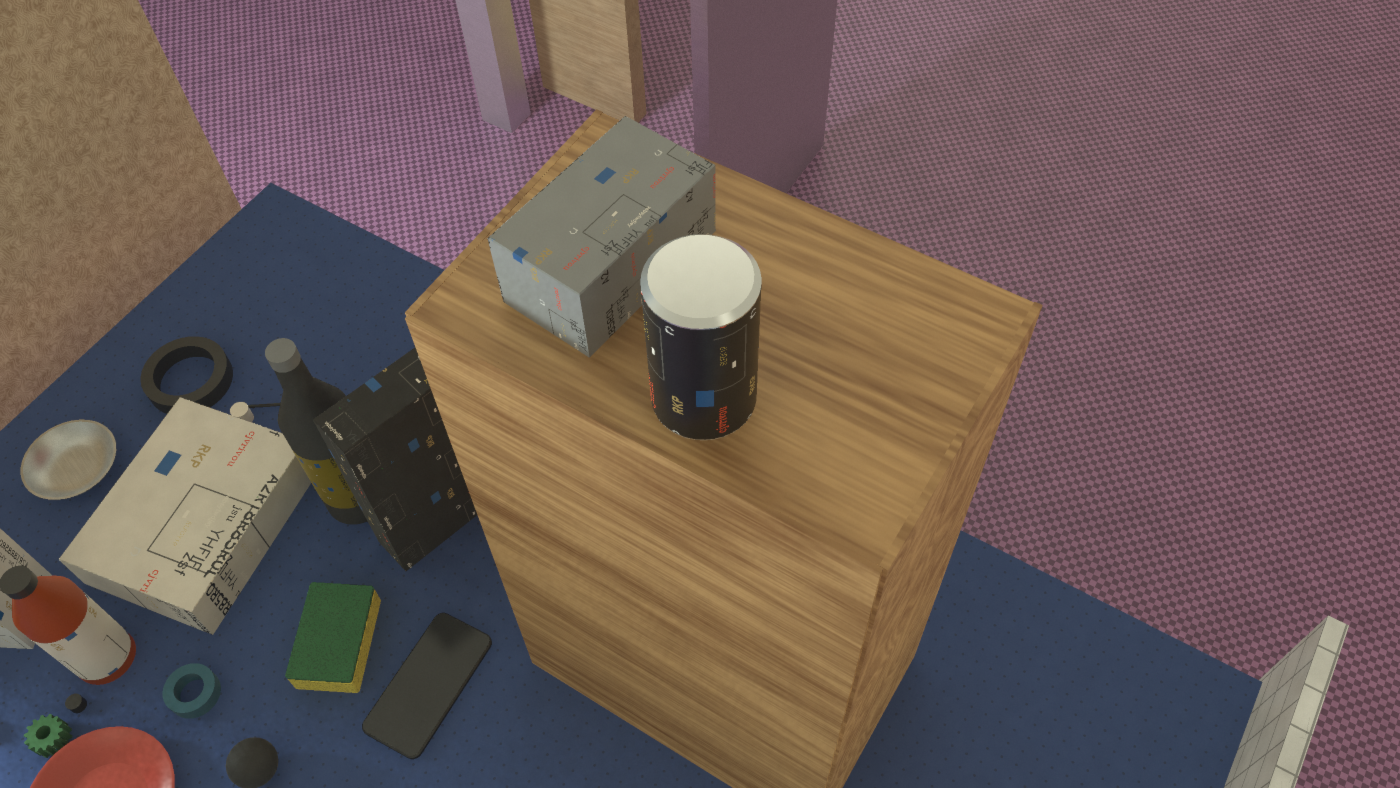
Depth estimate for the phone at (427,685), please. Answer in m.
1.29 m
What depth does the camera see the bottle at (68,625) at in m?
1.20 m
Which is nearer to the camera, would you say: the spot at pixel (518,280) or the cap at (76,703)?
The spot at pixel (518,280)
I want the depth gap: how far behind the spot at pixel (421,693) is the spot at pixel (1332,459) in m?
1.12 m
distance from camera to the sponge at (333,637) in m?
1.29 m
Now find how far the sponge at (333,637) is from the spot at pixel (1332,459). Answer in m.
2.02 m
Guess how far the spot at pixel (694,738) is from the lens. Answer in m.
1.17 m
